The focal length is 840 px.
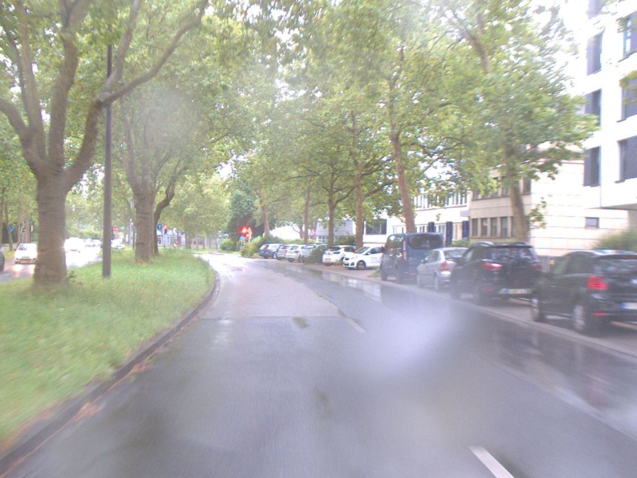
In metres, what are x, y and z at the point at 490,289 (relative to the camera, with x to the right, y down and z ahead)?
(4.39, 1.22, 21.33)

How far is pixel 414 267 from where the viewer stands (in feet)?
110

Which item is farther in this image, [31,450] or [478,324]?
[478,324]

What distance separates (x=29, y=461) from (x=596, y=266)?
11036 mm

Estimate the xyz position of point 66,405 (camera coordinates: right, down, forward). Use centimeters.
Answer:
(-233, 147, 774)

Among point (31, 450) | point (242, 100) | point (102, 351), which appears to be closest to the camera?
point (31, 450)

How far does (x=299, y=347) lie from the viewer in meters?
12.9

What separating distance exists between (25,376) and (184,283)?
18.0 meters

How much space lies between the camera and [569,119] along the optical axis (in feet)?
93.1

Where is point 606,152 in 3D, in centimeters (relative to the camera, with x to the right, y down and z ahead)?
(1568, -451, 4553)

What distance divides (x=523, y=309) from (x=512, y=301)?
2.96 meters

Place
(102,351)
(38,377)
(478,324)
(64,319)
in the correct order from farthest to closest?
(478,324) > (64,319) > (102,351) > (38,377)

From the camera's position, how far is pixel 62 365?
8.96 m

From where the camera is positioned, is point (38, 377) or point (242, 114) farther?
point (242, 114)

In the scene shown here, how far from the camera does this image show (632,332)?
15.1 metres

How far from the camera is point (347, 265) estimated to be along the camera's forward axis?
173 ft

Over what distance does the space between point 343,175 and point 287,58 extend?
4169 centimetres

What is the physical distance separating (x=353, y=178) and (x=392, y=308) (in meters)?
41.6

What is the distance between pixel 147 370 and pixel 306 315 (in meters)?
8.37

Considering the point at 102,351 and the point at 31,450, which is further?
the point at 102,351

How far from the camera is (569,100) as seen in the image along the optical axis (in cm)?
2543

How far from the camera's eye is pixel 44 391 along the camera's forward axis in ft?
26.3

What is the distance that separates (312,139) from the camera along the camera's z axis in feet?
207
